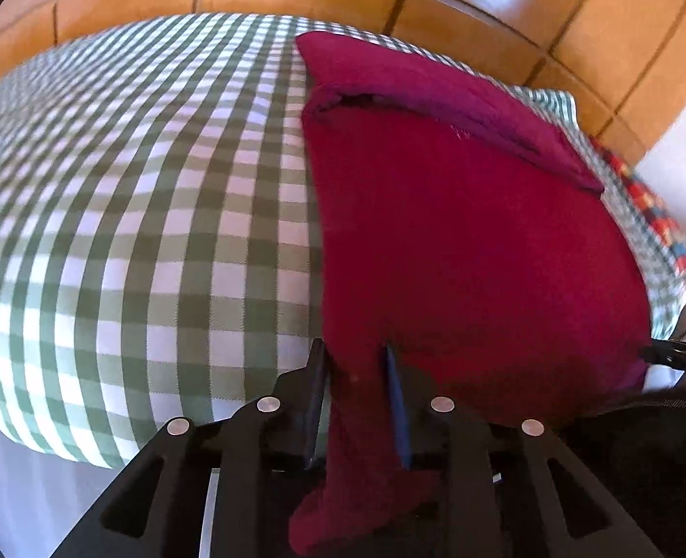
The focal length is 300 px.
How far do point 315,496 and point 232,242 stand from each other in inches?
4.70

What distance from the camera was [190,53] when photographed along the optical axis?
236 mm

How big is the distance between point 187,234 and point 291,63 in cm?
24.2

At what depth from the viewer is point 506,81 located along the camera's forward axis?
1.764ft

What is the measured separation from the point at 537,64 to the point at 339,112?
0.687 metres

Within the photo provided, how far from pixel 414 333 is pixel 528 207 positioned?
17.9cm

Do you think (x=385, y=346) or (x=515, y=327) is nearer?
(x=385, y=346)

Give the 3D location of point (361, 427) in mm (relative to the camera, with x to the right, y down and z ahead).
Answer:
(7, 59, 108)

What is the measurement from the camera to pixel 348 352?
0.400 ft

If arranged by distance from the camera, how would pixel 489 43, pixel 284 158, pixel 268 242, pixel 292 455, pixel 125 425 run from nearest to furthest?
pixel 292 455 < pixel 125 425 < pixel 268 242 < pixel 284 158 < pixel 489 43

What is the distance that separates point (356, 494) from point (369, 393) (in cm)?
4.3

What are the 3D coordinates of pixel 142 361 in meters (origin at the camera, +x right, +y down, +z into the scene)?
(-0.083, 0.034, 0.100)

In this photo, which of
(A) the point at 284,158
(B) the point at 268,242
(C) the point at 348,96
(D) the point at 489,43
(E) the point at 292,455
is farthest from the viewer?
(D) the point at 489,43

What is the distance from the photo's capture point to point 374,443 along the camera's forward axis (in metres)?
0.106

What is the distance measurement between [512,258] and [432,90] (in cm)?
16.7

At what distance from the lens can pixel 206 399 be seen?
0.338ft

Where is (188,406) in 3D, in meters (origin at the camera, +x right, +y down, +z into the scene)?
(-0.062, 0.051, 0.100)

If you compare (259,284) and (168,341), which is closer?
(168,341)

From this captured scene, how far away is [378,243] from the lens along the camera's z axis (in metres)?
0.156

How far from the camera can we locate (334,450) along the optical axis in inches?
4.02

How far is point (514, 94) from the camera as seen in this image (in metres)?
0.478

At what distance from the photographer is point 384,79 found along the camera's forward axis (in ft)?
0.694

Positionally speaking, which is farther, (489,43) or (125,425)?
(489,43)
